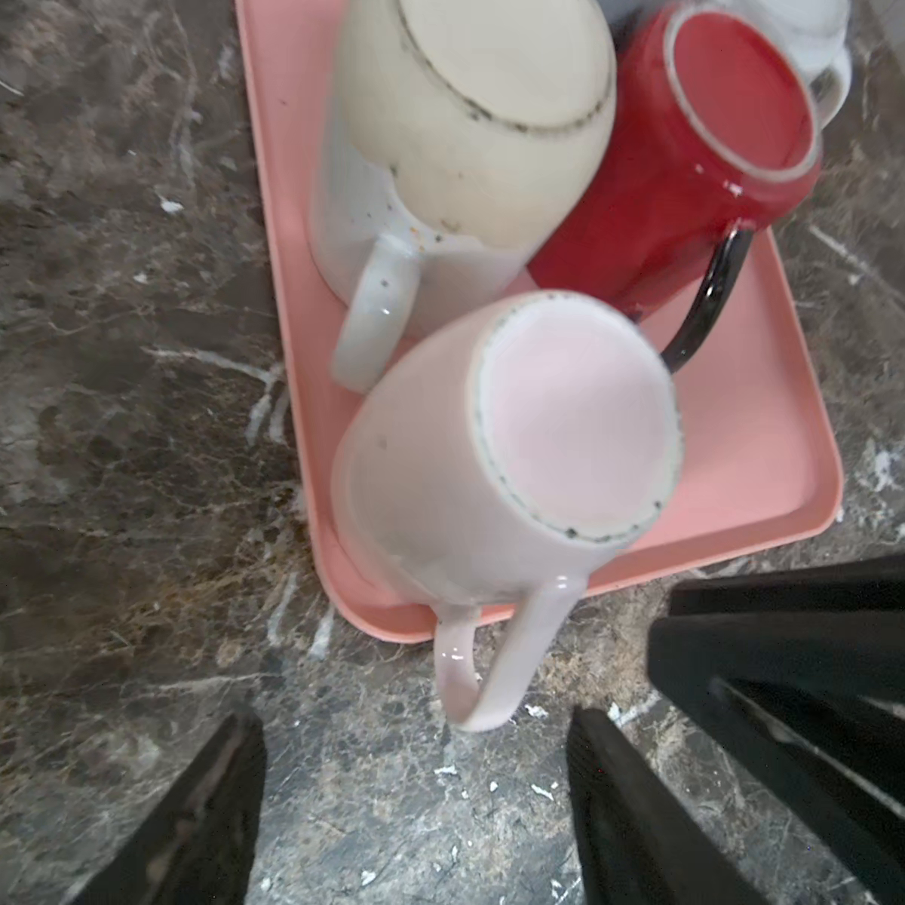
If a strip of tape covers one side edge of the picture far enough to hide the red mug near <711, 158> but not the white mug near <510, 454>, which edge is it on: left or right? right
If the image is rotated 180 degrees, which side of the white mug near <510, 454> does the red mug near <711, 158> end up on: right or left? left
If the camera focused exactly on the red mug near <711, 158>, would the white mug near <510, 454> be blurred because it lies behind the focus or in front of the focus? in front of the focus
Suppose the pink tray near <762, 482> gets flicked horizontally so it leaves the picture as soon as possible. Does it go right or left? right
